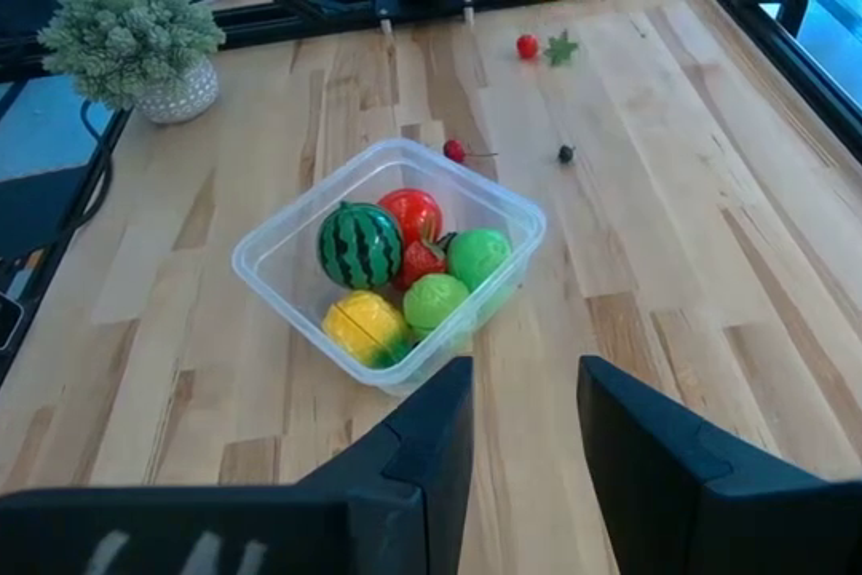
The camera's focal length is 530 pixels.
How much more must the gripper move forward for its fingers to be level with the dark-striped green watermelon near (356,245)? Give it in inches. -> About 10.2 in.
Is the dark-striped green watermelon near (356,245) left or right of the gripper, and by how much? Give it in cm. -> 10.1 cm to the left.
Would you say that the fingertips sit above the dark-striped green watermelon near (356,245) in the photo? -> No.
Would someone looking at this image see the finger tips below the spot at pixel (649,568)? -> No.
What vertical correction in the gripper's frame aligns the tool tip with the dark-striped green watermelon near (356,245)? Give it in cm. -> 4.6 cm down.
